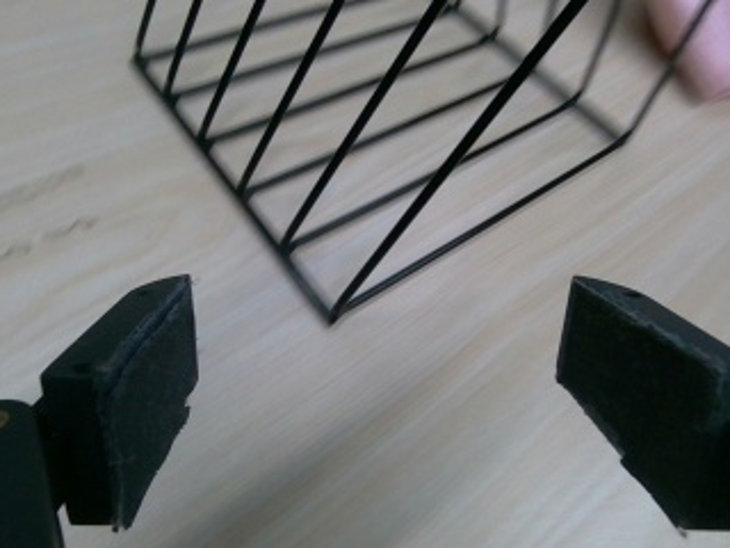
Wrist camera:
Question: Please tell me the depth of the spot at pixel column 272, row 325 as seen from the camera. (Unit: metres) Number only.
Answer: 0.173

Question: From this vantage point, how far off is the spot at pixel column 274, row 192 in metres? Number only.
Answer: 0.203

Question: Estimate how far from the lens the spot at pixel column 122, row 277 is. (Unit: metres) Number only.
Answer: 0.170

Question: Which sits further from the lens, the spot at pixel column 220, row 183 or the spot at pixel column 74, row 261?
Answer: spot at pixel column 220, row 183

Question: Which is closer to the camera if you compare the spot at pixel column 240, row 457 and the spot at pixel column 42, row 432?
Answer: spot at pixel column 42, row 432

